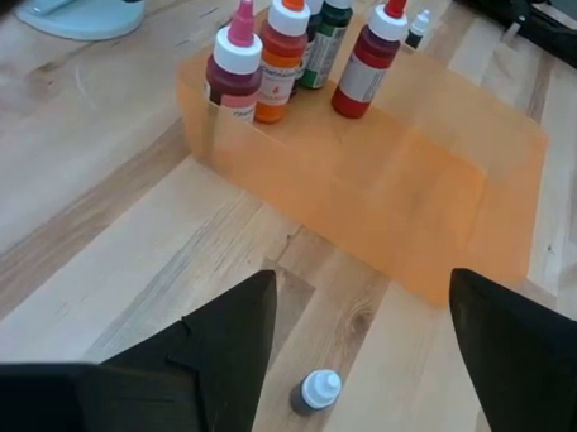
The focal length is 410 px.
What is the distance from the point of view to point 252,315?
8.4 cm

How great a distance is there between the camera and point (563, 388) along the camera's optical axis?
0.057 m

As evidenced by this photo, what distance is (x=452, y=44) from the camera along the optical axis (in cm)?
51.7

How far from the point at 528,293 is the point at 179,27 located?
15.28 inches

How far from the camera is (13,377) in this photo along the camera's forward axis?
37 mm

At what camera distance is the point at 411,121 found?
39.1cm

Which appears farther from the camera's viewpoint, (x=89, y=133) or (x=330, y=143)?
(x=330, y=143)

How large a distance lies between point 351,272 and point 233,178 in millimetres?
107

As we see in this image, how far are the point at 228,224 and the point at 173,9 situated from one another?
9.62 inches

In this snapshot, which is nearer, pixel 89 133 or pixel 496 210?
pixel 89 133

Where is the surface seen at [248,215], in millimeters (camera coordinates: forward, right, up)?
(293, -27, 0)

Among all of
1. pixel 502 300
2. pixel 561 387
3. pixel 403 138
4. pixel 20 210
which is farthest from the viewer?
pixel 403 138

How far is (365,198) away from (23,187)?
0.208 m

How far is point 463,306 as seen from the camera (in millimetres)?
92

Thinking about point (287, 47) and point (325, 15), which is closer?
point (287, 47)

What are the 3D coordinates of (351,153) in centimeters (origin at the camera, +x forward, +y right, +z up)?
(35.3, 5.5, 5.4)

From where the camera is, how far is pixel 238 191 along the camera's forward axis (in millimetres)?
302

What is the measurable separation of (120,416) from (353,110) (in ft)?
1.154

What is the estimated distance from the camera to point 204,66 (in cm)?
26.4

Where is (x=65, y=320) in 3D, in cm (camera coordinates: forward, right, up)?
(22.8, -11.8, -5.5)

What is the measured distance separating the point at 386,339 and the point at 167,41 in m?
0.313

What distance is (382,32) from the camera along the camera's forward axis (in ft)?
0.999

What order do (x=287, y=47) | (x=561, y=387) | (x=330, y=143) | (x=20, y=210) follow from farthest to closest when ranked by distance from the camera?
1. (x=330, y=143)
2. (x=287, y=47)
3. (x=20, y=210)
4. (x=561, y=387)
